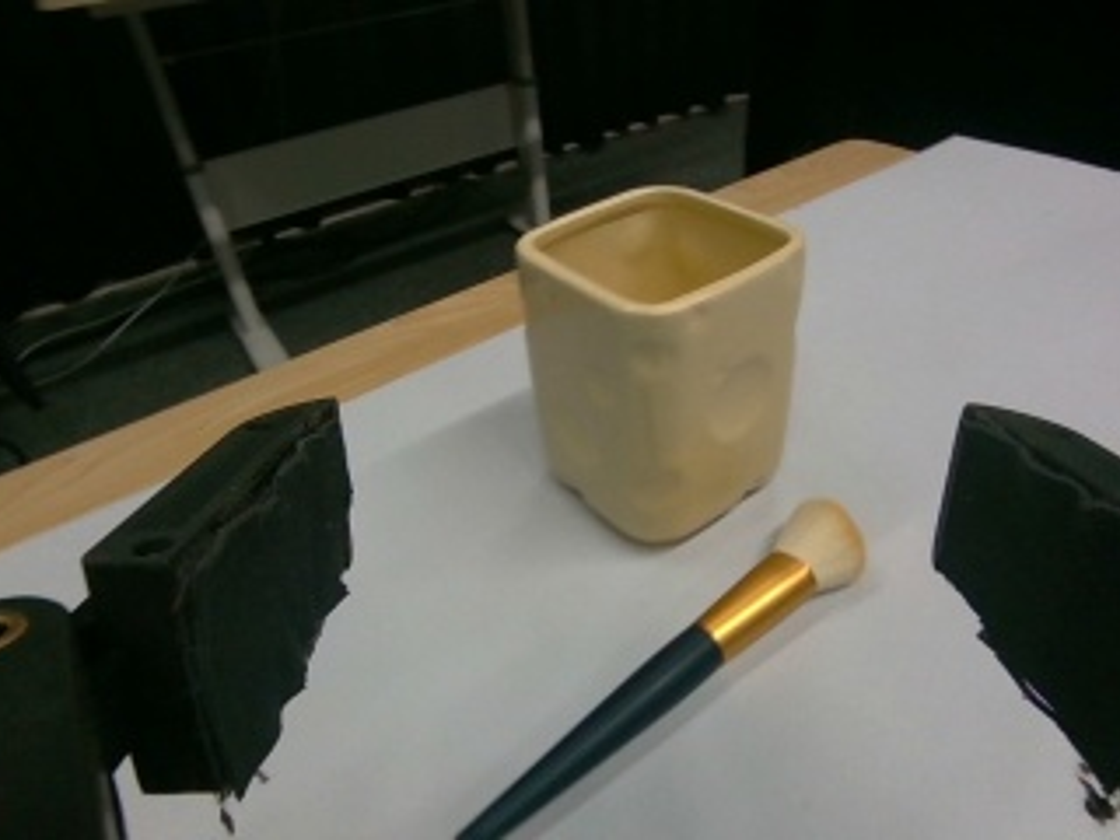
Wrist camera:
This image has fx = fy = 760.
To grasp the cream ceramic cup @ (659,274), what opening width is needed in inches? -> about 4 inches
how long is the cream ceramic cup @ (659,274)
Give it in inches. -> about 6 inches
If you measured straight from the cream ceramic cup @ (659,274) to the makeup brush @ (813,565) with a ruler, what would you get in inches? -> about 5 inches
